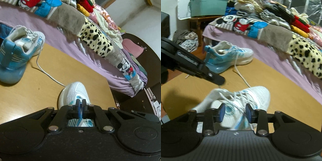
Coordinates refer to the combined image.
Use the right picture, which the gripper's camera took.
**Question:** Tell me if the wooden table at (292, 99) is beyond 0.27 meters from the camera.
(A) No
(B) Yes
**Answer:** (B)

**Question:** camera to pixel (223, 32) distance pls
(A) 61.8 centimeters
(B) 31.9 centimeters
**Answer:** (A)

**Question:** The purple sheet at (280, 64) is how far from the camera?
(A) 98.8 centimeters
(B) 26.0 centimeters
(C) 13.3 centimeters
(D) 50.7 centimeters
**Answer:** (D)

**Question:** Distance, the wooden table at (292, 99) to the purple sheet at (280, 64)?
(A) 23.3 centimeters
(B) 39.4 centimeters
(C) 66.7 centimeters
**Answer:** (A)

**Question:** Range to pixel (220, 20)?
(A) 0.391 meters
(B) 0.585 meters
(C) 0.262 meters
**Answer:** (B)

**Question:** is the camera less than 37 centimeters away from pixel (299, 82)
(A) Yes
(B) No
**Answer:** (B)

